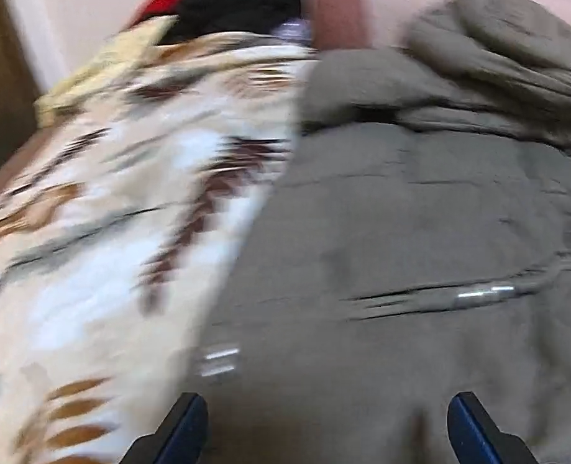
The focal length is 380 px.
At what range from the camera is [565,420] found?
111mm

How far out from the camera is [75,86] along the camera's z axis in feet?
2.358

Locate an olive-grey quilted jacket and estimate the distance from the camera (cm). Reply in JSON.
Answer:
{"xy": [456, 228], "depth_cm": 21.1}

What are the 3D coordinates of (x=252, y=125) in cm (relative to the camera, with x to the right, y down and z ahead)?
(-3.7, -11.7, 40.5)

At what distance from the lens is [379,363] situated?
0.504ft

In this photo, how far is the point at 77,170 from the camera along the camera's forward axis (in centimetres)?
47.9

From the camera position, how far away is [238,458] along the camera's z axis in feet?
0.430

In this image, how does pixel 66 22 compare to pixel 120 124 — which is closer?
pixel 120 124

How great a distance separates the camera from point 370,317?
0.175 metres

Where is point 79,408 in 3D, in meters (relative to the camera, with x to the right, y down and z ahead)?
(-0.130, 0.101, 0.192)

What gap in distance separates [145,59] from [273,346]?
75.7 cm

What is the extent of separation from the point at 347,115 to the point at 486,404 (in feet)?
0.873

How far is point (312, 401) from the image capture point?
0.471 feet

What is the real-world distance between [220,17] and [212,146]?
523 millimetres

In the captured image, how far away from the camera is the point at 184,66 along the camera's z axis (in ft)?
2.123

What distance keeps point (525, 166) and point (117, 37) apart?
0.897 metres

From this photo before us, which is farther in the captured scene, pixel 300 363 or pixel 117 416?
pixel 117 416

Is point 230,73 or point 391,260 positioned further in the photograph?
point 230,73
